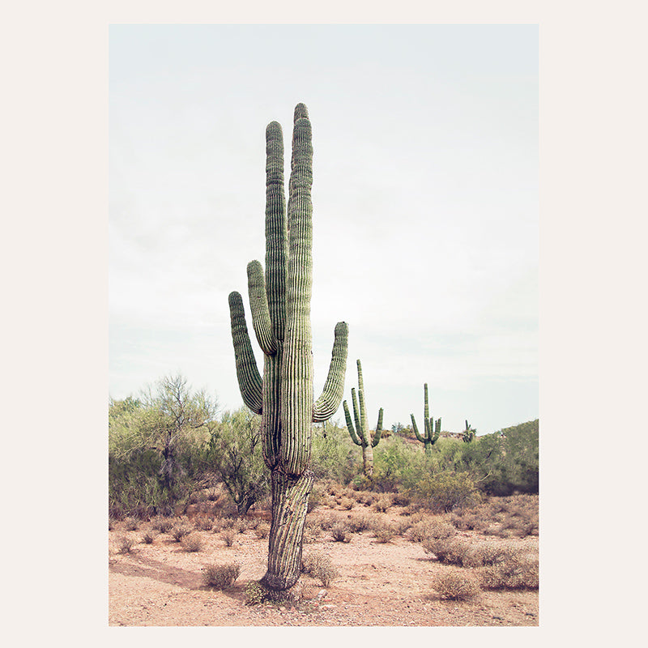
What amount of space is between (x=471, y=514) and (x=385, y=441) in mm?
19436

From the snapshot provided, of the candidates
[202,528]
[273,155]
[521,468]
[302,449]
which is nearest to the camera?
[302,449]

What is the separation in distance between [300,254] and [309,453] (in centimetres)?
318

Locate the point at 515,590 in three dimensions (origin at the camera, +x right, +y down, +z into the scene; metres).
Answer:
(3.14, 4.37, 7.53)

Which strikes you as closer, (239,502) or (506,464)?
(239,502)

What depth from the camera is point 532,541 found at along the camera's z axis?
38.0 ft

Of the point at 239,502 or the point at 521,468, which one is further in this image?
the point at 521,468

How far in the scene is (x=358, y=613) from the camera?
650cm

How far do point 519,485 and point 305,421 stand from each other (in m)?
14.4

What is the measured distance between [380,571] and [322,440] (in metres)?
10.3

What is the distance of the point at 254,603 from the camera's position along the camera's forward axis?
6.65 metres

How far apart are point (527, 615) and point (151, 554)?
7.64 meters

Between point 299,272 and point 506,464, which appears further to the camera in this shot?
point 506,464

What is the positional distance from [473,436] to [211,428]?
2640cm

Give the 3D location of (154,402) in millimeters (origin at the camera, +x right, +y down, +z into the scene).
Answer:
(-5794, 2696, 15680)

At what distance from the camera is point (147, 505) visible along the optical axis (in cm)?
1409

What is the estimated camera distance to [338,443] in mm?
21609

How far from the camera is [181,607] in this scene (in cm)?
676

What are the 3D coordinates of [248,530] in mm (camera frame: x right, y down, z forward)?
(-2077, 5675, 12594)

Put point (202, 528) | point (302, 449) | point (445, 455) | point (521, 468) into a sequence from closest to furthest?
1. point (302, 449)
2. point (202, 528)
3. point (521, 468)
4. point (445, 455)

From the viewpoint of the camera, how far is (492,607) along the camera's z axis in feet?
22.3

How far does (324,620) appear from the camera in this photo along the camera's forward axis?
6.22 m

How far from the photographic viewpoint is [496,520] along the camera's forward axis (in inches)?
552
